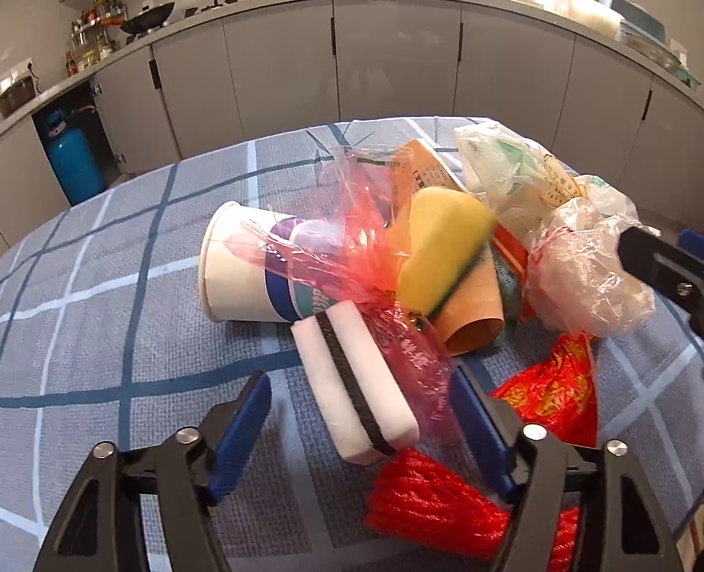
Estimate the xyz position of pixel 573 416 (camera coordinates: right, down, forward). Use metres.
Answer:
(0.099, 0.058, 0.105)

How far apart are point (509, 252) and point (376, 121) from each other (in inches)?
11.52

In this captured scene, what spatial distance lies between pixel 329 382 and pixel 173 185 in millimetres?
320

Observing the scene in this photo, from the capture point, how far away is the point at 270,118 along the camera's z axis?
1.105 meters

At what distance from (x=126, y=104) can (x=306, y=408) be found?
66.45 inches

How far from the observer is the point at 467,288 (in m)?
0.136

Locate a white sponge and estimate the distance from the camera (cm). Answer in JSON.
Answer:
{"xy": [355, 390], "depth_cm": 10.0}

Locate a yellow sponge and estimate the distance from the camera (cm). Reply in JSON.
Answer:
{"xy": [441, 244], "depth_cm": 13.4}

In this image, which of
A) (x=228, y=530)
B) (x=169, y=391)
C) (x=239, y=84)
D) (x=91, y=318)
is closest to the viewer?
(x=228, y=530)

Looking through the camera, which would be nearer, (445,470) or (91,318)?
(445,470)

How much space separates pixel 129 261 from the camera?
229mm

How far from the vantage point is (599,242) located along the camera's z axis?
0.104 m

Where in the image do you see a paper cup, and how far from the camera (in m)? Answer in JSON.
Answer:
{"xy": [238, 278], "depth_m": 0.139}

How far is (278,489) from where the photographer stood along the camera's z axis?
118 mm

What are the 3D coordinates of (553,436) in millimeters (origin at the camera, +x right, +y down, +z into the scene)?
(54, 40, 64)

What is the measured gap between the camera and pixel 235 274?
0.455 feet

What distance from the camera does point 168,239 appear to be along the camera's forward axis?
242 mm

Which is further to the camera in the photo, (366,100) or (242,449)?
(366,100)

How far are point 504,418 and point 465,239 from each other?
84 mm

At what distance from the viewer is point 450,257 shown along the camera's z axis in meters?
0.134
